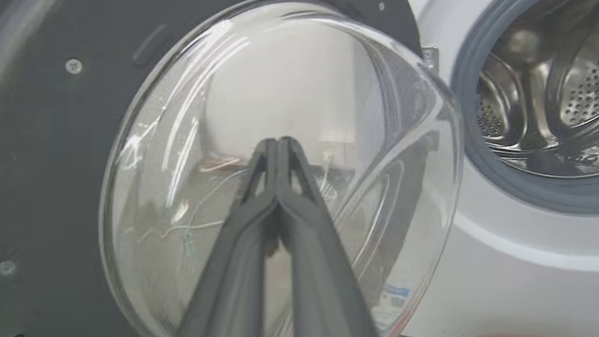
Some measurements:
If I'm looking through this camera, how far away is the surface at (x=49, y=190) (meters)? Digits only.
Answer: 0.166
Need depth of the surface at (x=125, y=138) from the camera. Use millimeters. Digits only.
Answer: 183
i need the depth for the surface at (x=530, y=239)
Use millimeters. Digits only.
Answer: 523
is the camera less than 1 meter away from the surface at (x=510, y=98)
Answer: Yes.
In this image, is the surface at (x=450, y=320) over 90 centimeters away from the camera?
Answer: No.
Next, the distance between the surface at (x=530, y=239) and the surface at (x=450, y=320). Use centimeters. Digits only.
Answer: 19.9
